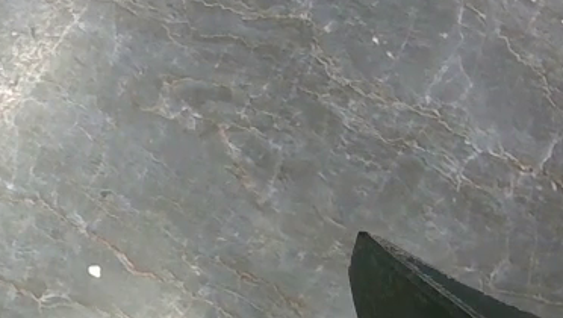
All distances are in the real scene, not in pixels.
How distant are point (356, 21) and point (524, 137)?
0.347 feet

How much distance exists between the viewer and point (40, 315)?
0.347m

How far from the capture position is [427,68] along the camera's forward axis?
1.170 ft

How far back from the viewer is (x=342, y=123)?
35.4 centimetres

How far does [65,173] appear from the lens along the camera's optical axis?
1.126 feet

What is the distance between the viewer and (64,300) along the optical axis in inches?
13.67

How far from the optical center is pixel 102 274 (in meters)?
0.348

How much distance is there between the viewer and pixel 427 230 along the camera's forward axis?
0.362 meters

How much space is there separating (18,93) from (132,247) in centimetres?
10.5

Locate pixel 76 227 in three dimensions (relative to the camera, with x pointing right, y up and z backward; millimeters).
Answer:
(-113, -38, -345)

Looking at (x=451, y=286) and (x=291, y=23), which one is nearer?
(x=451, y=286)

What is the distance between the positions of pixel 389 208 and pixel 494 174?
0.056m

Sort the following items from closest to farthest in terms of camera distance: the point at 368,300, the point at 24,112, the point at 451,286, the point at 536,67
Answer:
the point at 451,286, the point at 368,300, the point at 24,112, the point at 536,67

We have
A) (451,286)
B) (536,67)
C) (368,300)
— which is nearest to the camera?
(451,286)

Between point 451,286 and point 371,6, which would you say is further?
point 371,6

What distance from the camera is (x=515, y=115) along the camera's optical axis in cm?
36.2

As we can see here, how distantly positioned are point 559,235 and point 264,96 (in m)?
0.171

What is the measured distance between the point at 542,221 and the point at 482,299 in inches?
10.90

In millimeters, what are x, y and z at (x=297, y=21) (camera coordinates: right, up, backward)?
(7, 72, -349)

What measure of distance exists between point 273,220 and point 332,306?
5.7 centimetres

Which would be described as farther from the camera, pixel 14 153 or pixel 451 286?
pixel 14 153

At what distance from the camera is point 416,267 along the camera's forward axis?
12.4 cm

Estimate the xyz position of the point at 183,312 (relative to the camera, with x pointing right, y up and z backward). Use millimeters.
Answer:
(-54, -85, -354)
